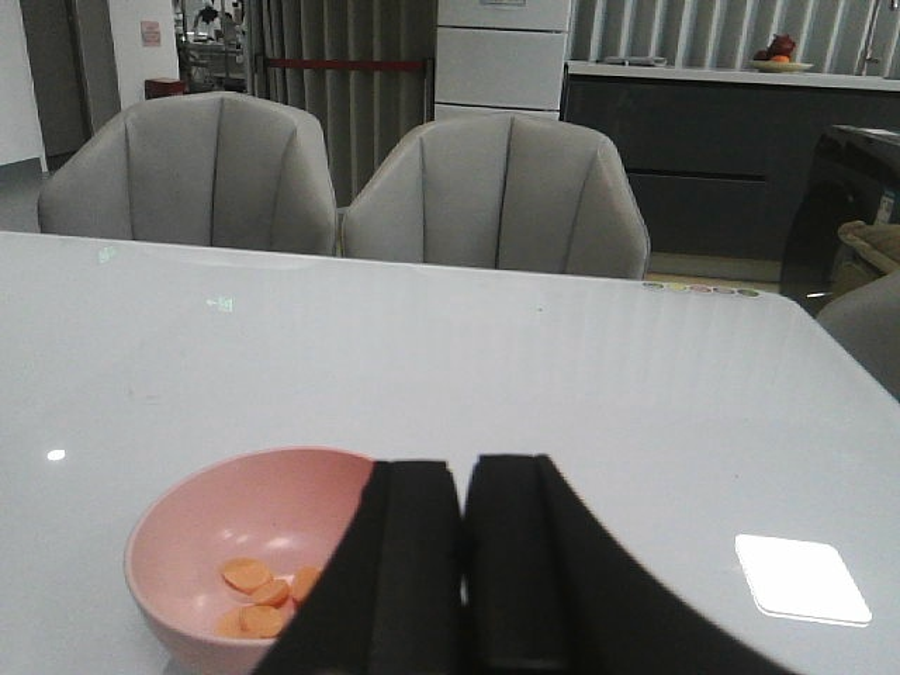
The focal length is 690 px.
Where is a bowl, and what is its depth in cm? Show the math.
Position in the image: (279, 506)
Edges: (169, 490), (291, 573)
Size in the image = √((291 - 169)² + (573 - 490)²) = 148 px
Actual size ≈ 7.7 cm
Distance from the camera = focal length × actual size / size in the image = 690 × 7.7 / 148 = 35.9 cm
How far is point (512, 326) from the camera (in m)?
0.711
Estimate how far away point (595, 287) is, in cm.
83.7
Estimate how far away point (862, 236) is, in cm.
150.4
